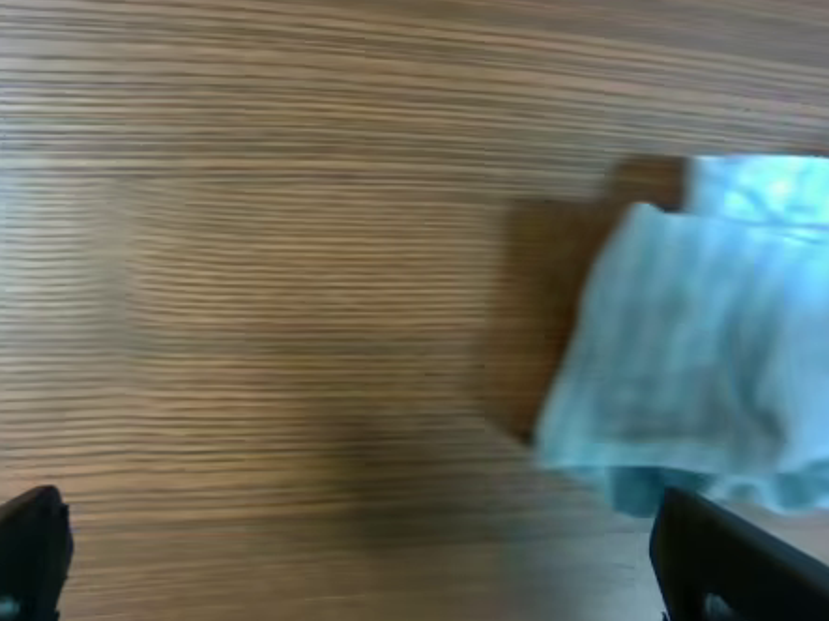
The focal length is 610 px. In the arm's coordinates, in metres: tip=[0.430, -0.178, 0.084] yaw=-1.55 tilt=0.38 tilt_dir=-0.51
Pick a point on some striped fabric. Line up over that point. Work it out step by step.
Striped fabric: pixel (758, 386)
Spot straight below the gripper: (301, 374)
Gap right in the image ~ 0.136 m
Gap up in the image ~ -0.002 m
Image right, in the arm's axes = (cos(yaw), sin(yaw)) = (cos(-1.55), sin(-1.55)) = (0.021, -1.000)
Image up, in the arm's axes = (-sin(yaw), cos(yaw)) = (1.000, 0.021)
Move = gap right * image right + gap up * image up = 0.136 * (0.021, -1.000) + (-0.002) * (1.000, 0.021) = (0.001, -0.136) m
Target = tip + move = (0.430, -0.178) + (0.001, -0.136) = (0.431, -0.314) m
Length of the move = sqrt(0.001**2 + (-0.136)**2) = 0.136 m
Lined up before moving (within 0.02 m)? 0.136 >= 0.02, so no
